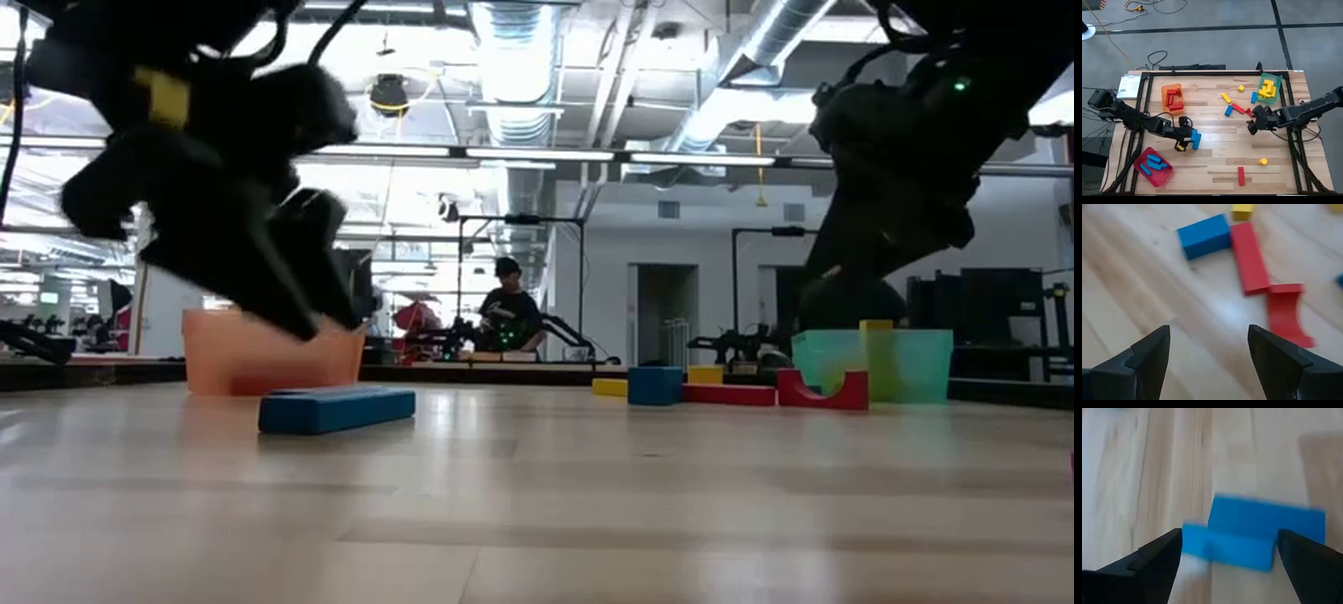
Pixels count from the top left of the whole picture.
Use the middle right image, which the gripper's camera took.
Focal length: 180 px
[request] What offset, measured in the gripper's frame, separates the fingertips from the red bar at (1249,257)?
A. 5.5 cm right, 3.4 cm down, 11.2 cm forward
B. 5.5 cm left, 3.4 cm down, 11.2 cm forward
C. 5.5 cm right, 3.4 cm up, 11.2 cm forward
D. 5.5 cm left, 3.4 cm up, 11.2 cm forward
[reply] C
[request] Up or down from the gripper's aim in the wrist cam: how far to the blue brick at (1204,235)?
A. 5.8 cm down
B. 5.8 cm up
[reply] B
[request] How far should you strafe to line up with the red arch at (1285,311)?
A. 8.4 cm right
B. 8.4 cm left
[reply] A
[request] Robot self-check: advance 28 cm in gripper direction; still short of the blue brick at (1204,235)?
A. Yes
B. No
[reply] B
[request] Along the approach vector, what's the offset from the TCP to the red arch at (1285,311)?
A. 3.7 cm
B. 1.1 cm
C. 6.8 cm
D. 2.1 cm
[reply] C
